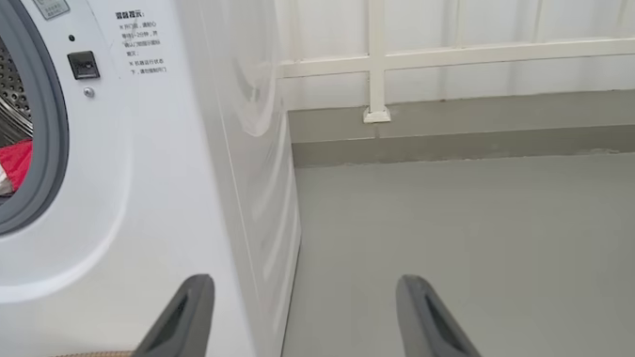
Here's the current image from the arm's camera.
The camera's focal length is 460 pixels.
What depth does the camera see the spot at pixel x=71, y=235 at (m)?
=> The depth is 0.484 m.
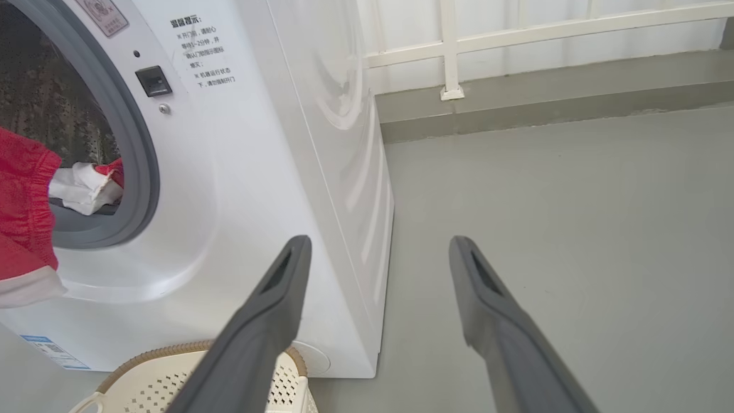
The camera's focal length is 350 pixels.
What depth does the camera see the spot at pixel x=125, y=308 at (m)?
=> The depth is 0.462 m.
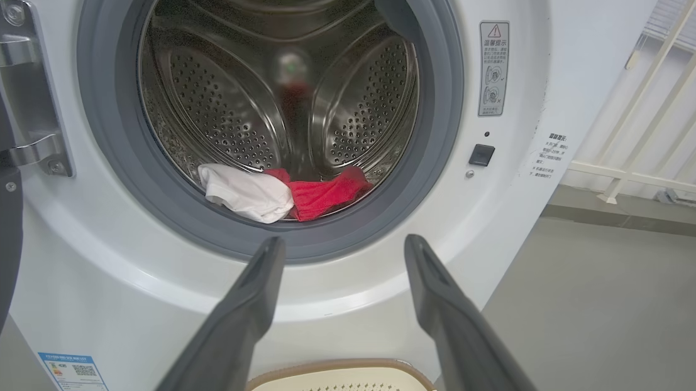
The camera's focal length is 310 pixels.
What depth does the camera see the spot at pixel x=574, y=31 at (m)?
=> The depth is 0.270 m.
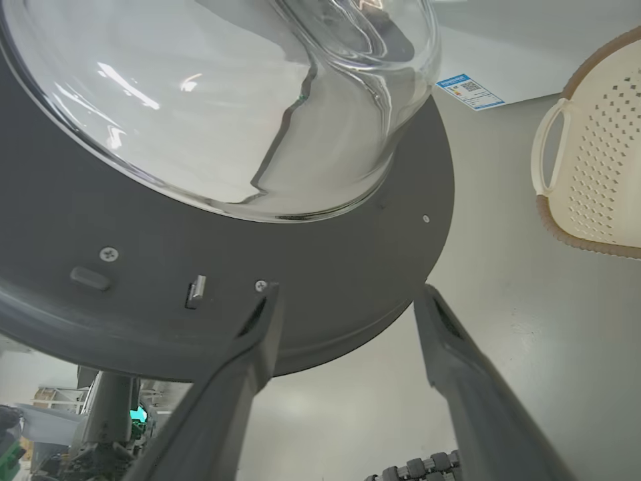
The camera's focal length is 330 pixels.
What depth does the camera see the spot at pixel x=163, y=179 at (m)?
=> The depth is 0.188 m.
